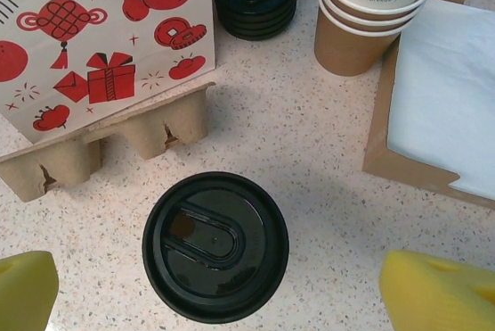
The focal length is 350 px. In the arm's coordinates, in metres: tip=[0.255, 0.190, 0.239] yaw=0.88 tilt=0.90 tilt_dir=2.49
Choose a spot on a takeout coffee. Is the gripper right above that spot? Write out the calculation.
Takeout coffee: at (193, 224)
Going straight down, the gripper lands at: (227, 286)
Offset right in the picture ~ -0.019 m
Offset up in the picture ~ 0.035 m
Picture right, in the arm's axes = (cos(yaw), sin(yaw)) = (cos(0.88), sin(0.88)) = (0.637, 0.771)
Picture up, in the arm's axes = (-sin(yaw), cos(yaw)) = (-0.771, 0.637)
Move = offset right * picture right + offset up * picture up = -0.019 * (0.637, 0.771) + 0.035 * (-0.771, 0.637) = (-0.039, 0.008) m
Target = tip + move = (0.255, 0.190) + (-0.039, 0.008) = (0.216, 0.198) m
Length of the move = sqrt((-0.039)**2 + 0.008**2) = 0.040 m
Lined up (within 0.02 m)? 0.040 >= 0.02, so no
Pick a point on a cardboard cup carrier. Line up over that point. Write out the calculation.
Cardboard cup carrier: at (96, 149)
Going straight down, the gripper lands at: (227, 286)
Offset right in the picture ~ -0.123 m
Offset up in the picture ~ 0.124 m
Picture right, in the arm's axes = (cos(yaw), sin(yaw)) = (cos(0.88), sin(0.88)) = (0.637, 0.771)
Picture up, in the arm's axes = (-sin(yaw), cos(yaw)) = (-0.771, 0.637)
Move = offset right * picture right + offset up * picture up = -0.123 * (0.637, 0.771) + 0.124 * (-0.771, 0.637) = (-0.174, -0.016) m
Target = tip + move = (0.255, 0.190) + (-0.174, -0.016) = (0.081, 0.174) m
Length of the move = sqrt((-0.174)**2 + (-0.016)**2) = 0.175 m
Lined up before moving (within 0.02 m)? 0.175 >= 0.02, so no
